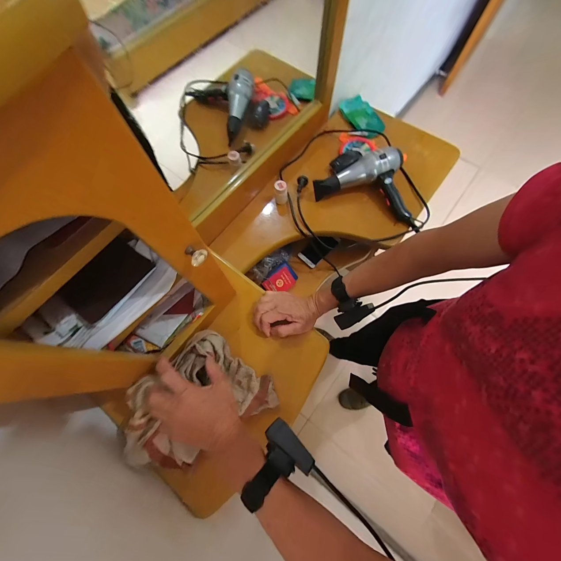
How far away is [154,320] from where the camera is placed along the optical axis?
46.5cm

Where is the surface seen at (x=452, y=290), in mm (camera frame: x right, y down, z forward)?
(353, 20, 508)

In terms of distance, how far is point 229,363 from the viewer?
460 mm

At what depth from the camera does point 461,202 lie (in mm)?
1702

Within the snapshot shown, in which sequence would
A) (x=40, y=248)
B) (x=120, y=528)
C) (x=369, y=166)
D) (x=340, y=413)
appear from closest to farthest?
(x=40, y=248)
(x=120, y=528)
(x=369, y=166)
(x=340, y=413)

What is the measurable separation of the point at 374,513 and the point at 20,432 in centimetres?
119.9

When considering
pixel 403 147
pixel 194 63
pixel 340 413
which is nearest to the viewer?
pixel 403 147

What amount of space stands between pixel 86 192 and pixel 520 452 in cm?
34.5

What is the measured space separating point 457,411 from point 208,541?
424mm

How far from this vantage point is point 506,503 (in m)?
0.175

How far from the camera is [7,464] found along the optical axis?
0.957 feet

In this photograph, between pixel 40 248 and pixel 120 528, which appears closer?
pixel 40 248

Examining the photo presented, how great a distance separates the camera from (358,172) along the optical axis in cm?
69.5

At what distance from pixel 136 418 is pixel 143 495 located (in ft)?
0.368

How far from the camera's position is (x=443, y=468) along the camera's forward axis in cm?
23.7

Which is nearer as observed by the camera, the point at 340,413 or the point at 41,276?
the point at 41,276

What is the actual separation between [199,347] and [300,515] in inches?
10.54

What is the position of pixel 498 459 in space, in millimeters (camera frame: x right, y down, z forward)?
(164, 135, 187)

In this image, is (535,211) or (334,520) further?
(334,520)

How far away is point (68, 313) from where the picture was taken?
1.038ft

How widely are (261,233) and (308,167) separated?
269 millimetres

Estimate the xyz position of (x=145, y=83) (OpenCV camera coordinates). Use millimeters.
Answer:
(-1049, -1539, 1935)

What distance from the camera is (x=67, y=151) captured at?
144mm
